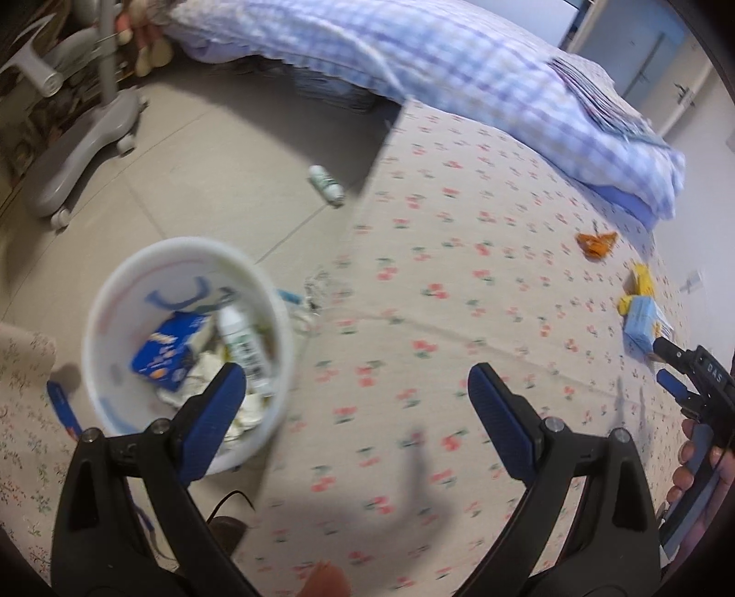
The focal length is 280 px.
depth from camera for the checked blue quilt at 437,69 34.8 centimeters from the camera.
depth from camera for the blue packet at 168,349 22.6 centimeters from the camera.
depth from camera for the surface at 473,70 32.0 centimeters from the camera.
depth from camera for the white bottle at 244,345 25.8 centimeters from the camera.
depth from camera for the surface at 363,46 37.1 centimeters from the camera.
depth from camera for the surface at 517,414 7.2 centimeters from the camera.
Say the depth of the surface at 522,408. I'd say 7.4 centimeters.
